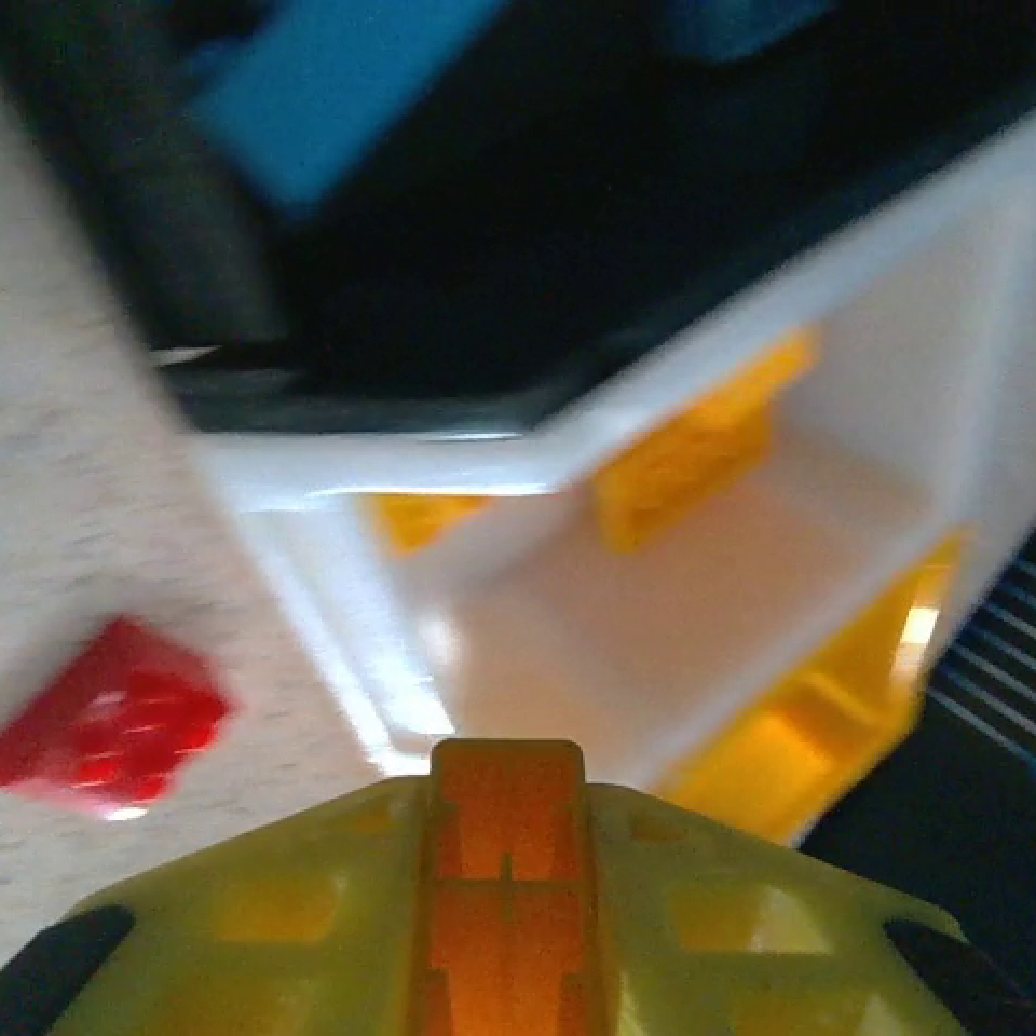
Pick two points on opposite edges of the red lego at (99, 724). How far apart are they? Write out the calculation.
Actual size ~ 3.5 cm
Opposite edges: (57, 680), (164, 792)
Apparent size = sqrt((164 - 57)**2 + (792 - 680)**2) = 155 px
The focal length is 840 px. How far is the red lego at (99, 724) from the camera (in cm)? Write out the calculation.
Distance = focal length * actual size / apparent size = 840 * 3.5 / 155 = 19.0 cm
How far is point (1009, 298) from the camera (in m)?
0.195
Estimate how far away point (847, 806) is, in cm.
63.2
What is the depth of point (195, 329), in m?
0.130
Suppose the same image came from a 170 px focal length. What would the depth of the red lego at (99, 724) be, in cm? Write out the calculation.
Distance = focal length * actual size / apparent size = 170 * 3.5 / 155 = 3.8 cm
